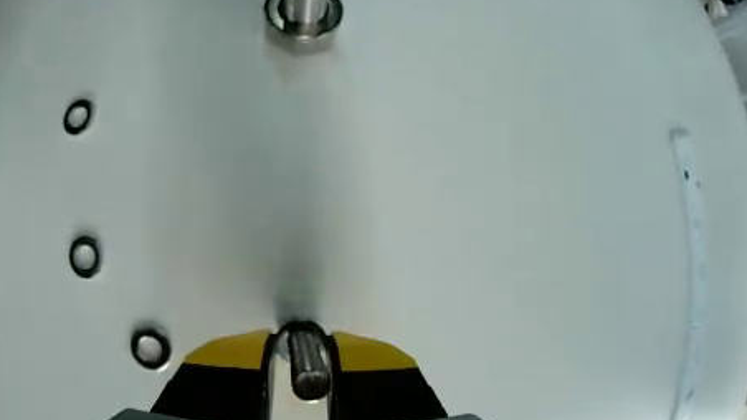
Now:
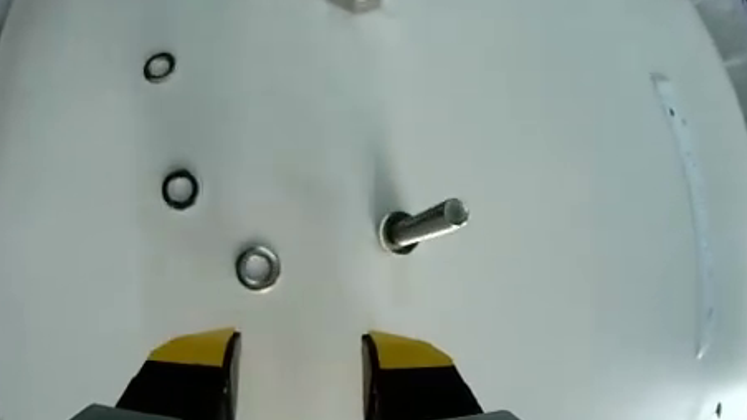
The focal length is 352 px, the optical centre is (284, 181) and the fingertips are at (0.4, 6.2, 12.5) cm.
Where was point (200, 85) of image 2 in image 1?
[118, 136]
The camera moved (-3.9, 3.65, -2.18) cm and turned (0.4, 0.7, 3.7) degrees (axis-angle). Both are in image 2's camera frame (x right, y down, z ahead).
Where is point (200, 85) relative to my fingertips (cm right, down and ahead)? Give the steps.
In image 1: (118, 136)
Lens distortion: too large to triangulate
Estimated depth ≈ 16.8 cm
Right of the camera ≈ -4.2 cm
Down from the camera ≈ -4.8 cm
Offset = (right, down, depth) - fingertips = (-4.2, -4.8, 16.8) - (0.4, 6.2, 12.5) = (-4.6, -11.0, 4.3) cm
Would closing now pinch that exact spot? no
